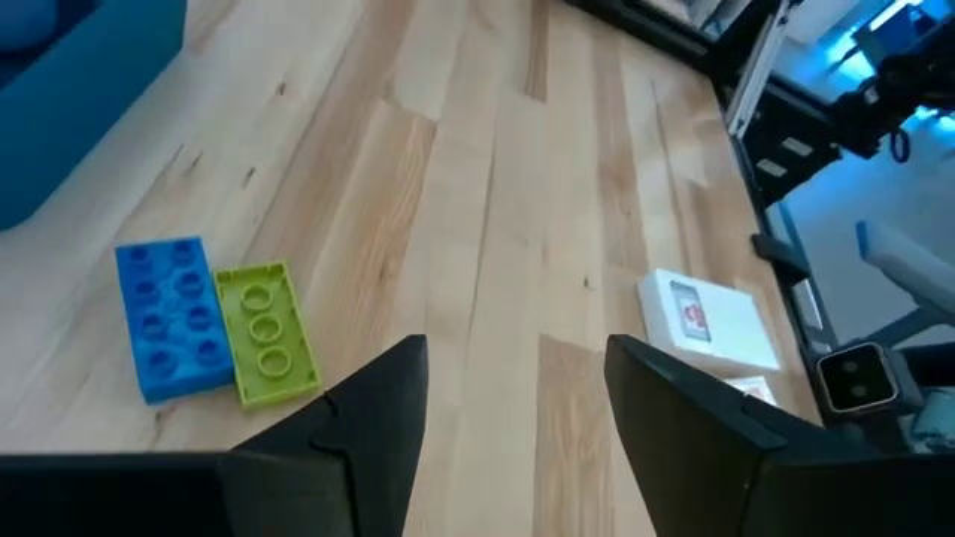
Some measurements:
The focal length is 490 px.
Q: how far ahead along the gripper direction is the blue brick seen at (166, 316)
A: The blue brick seen at (166, 316) is 3.0 in ahead.
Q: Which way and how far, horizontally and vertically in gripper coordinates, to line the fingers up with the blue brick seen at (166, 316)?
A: Aligning the claw with the blue brick seen at (166, 316) in the end effector's frame takes 5.3 in to the left and 1.0 in down.
